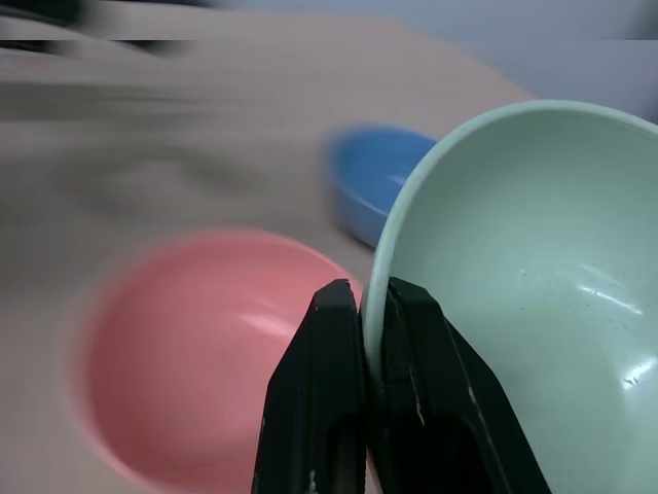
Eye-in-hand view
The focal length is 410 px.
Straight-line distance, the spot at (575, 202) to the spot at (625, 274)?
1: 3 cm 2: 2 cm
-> 1
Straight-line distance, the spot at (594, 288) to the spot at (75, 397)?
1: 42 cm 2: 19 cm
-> 2
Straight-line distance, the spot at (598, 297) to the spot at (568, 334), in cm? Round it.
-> 2 cm
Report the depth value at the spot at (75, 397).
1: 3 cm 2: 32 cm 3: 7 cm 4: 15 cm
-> 4
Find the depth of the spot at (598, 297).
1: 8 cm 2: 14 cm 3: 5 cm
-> 2
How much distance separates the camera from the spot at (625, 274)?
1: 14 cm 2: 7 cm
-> 1
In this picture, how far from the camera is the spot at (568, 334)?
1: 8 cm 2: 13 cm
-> 2
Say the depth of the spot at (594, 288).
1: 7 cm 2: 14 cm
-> 2
